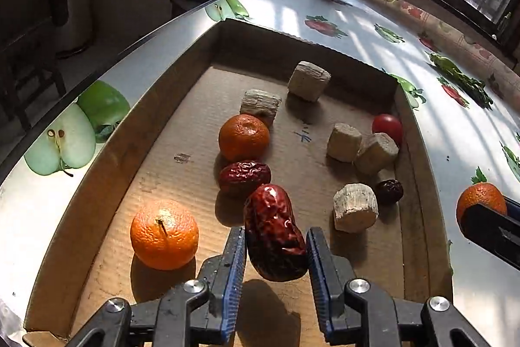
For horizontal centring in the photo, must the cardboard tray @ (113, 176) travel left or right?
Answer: Right
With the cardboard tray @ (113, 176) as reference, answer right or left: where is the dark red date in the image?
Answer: Right
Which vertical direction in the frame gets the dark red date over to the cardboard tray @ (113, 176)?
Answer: Up
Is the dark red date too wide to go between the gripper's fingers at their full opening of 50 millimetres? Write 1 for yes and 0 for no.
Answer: 0
